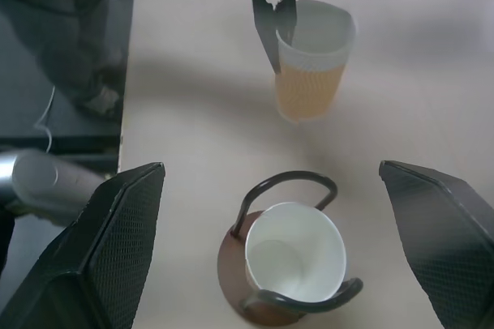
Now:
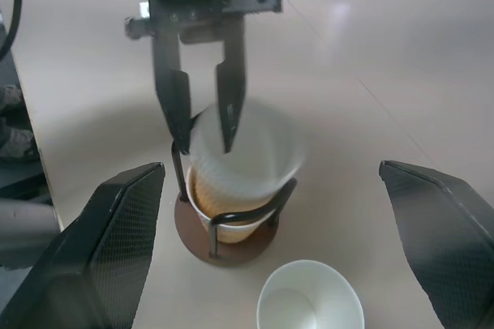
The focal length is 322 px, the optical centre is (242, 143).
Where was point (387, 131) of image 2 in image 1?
hidden
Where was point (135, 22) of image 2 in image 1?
moved
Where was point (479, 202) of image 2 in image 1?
on the gripper
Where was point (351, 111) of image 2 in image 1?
hidden
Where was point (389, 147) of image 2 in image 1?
hidden
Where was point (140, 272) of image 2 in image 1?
on the gripper
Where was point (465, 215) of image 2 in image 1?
on the gripper
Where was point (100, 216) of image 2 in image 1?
on the gripper
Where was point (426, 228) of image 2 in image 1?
on the gripper
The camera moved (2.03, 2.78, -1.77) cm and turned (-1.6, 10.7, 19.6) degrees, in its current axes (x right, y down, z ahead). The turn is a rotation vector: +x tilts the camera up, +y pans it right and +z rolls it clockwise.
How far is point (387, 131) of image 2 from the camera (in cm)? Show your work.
Match in image 1: hidden, so can't triangulate
Depth by eye ≈ 40.5 cm
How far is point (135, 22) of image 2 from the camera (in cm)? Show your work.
Match in image 1: it moved, so can't triangulate
Depth by eye ≈ 17.9 cm
